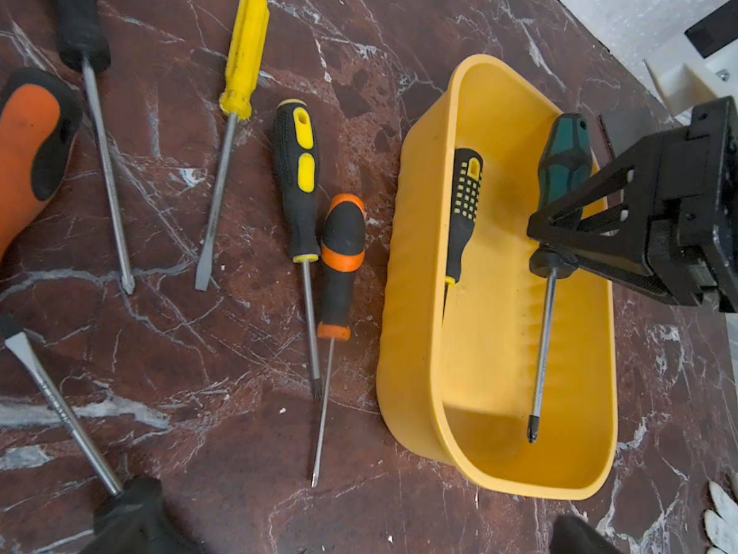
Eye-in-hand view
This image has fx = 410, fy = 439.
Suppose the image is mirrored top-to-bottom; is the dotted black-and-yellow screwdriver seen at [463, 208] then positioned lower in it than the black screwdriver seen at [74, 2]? No
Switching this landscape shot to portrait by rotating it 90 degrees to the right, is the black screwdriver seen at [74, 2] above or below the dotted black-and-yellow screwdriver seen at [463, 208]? Above
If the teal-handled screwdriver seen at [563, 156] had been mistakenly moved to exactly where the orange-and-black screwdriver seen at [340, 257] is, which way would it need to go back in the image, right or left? Right
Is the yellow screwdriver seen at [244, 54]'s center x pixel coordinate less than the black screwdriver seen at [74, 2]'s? No
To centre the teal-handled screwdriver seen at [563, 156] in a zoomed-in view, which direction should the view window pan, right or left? Right
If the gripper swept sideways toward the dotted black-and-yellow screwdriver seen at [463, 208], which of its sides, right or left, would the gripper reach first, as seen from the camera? Left
